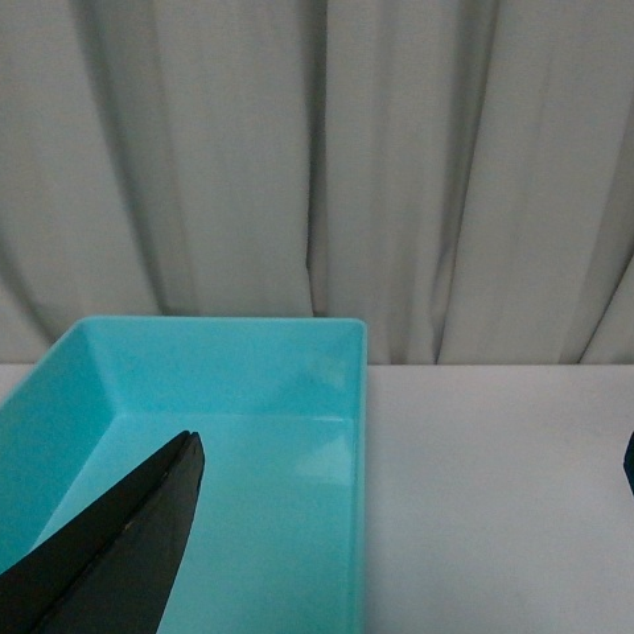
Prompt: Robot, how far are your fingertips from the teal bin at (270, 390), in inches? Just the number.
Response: 14.8

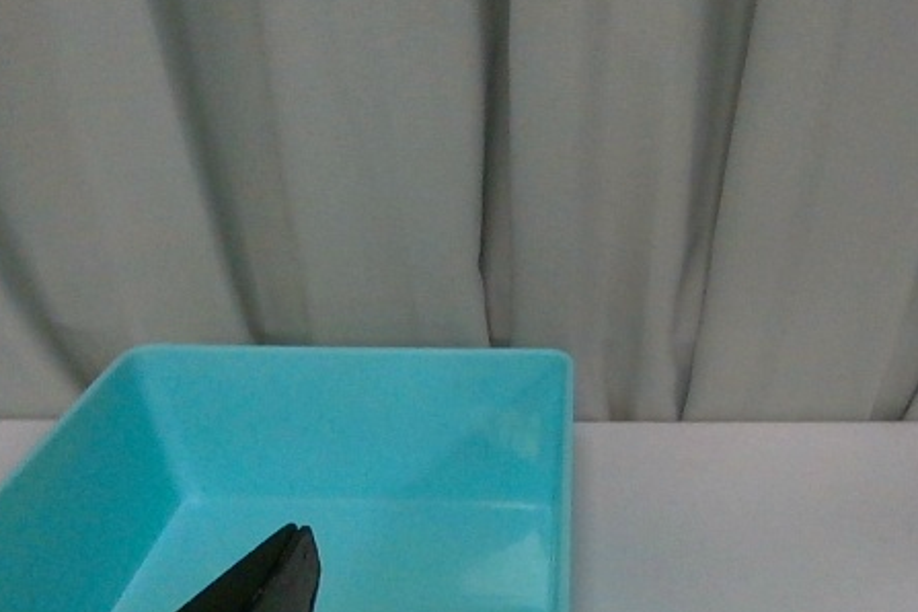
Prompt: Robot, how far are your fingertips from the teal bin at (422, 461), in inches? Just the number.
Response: 14.8

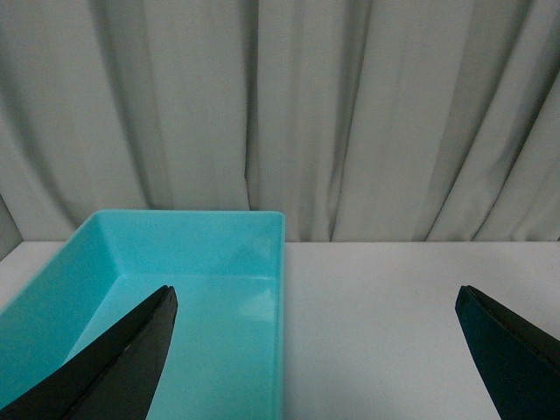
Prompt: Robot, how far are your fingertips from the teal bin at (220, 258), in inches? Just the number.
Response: 14.8

